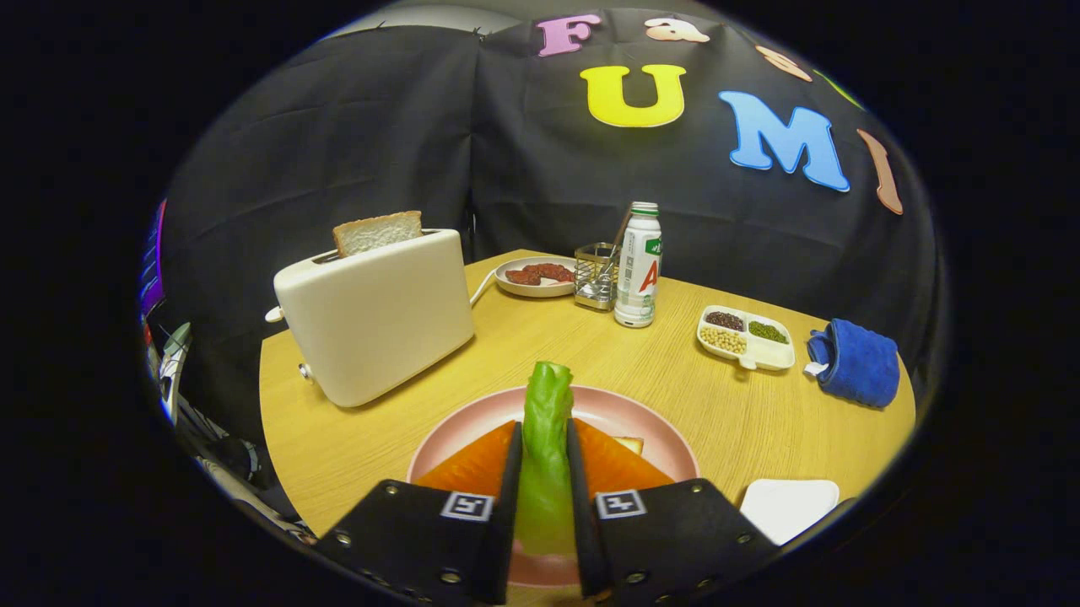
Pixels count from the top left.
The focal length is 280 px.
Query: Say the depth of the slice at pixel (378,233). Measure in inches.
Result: 9.1 in or so.
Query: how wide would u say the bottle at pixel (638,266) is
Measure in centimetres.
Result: My estimate is 5.8 cm.
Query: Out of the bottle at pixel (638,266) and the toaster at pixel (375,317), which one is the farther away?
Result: The bottle is farther.
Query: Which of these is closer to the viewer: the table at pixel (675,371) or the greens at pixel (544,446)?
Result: The greens, I think.
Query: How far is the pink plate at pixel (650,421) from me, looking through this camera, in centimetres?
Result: It's about 20.2 cm away.
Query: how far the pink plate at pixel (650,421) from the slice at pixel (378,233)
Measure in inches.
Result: 12.8 in or so.
